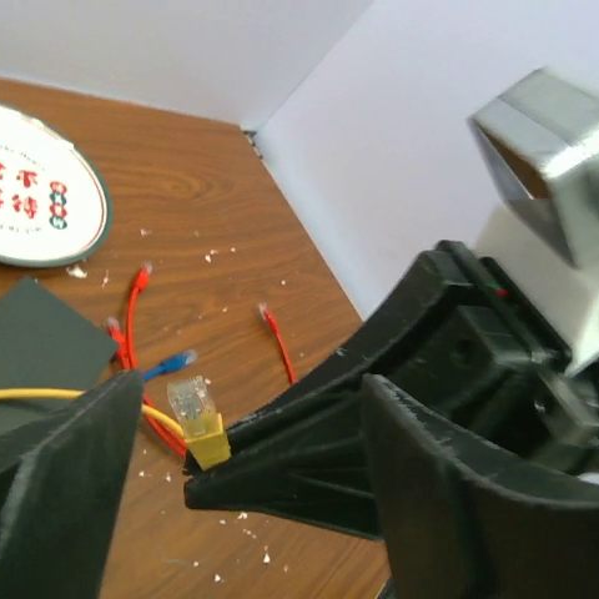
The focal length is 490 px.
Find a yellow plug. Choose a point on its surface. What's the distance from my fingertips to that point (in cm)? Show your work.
Where the fingertips would meet: pixel (249, 383), depth ≈ 14.8 cm
Yellow plug: pixel (197, 417), depth ≈ 15.9 cm
Ahead = object depth − fingertip depth = 15.9 − 14.8 = 1.1 cm
Right of the fingertips ≈ -1.7 cm
Down from the fingertips ≈ 1.3 cm
Total distance = √(ahead² + right² + down²) = √(1.1² + (-1.7)² + 1.3²) = 2.4 cm
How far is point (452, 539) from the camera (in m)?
0.077
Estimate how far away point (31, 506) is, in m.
0.082
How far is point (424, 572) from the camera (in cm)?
9.0
